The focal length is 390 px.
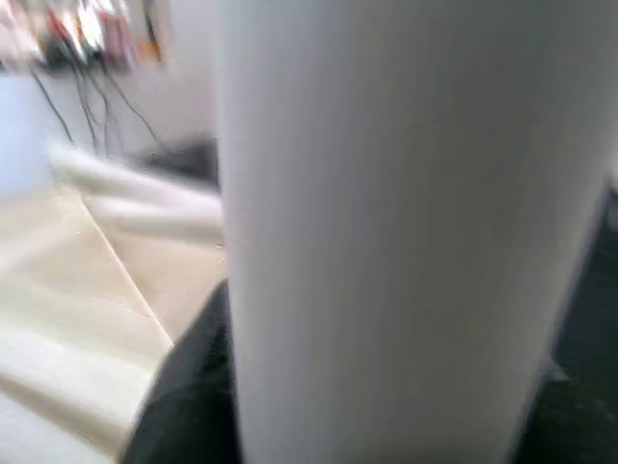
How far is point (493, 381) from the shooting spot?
2.35 inches

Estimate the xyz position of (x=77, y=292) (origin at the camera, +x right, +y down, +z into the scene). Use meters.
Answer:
(-0.161, 0.045, 0.271)

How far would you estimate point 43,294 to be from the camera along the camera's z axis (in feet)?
0.886

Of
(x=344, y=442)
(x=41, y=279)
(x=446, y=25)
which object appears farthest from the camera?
(x=41, y=279)

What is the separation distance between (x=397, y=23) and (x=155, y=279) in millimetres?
283

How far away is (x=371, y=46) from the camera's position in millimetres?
41

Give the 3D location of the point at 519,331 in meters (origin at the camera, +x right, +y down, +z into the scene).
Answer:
(0.031, 0.015, 0.058)

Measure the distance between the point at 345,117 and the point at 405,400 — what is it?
42mm

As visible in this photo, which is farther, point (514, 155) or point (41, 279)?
point (41, 279)

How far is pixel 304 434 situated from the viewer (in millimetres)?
61

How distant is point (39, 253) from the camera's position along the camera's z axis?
0.313 m

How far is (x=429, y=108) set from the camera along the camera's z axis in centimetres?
4.2

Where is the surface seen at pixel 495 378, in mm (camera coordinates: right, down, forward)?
(28, 23, 60)

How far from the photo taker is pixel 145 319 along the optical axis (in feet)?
0.809

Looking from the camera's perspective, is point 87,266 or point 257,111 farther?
point 87,266

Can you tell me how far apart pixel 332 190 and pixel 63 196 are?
0.432m

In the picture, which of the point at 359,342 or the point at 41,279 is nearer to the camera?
the point at 359,342

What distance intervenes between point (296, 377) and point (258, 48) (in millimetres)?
45

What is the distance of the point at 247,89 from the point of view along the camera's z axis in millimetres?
48

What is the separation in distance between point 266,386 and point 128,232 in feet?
1.064

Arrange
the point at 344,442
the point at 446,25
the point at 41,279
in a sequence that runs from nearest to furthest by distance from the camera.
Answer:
the point at 446,25 < the point at 344,442 < the point at 41,279

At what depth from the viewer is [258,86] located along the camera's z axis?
1.85 inches
